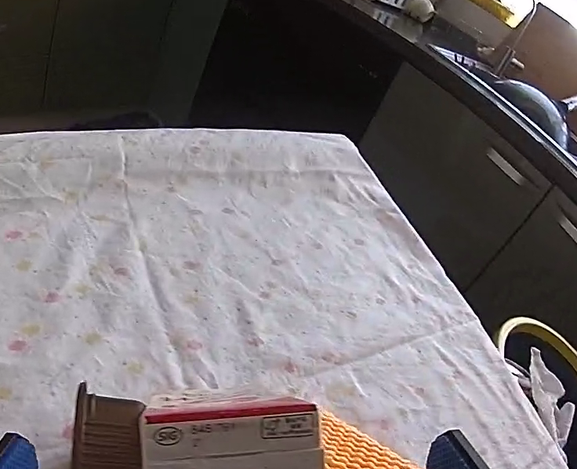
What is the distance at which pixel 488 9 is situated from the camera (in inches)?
51.33

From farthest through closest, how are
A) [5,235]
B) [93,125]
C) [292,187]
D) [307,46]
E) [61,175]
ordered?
[93,125] > [307,46] > [292,187] > [61,175] > [5,235]

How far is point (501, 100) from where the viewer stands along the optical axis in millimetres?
900

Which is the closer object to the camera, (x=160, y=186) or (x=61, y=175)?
(x=61, y=175)

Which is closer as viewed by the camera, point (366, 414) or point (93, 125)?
point (366, 414)

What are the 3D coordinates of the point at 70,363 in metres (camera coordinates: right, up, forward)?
(-0.117, -0.067, 0.234)

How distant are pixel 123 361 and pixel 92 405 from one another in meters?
0.096

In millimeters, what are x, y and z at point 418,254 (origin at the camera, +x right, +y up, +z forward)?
(127, -17, 461)

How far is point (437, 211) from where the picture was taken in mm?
995

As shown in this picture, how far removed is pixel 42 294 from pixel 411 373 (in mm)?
260

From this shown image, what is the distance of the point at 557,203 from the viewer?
31.45 inches

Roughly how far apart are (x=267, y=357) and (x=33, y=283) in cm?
15.3

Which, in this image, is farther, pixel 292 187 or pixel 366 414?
pixel 292 187

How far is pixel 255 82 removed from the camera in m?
1.309

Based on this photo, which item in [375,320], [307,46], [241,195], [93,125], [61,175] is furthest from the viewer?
[93,125]

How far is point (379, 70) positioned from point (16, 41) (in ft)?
3.435

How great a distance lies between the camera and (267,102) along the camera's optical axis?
129.4 centimetres

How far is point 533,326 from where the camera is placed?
0.567m

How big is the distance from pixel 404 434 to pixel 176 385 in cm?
15.4

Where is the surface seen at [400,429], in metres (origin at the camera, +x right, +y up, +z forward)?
(0.077, -0.125, 0.295)

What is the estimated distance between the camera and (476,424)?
0.328 metres

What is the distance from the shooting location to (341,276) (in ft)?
1.269

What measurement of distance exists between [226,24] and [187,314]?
4.091ft
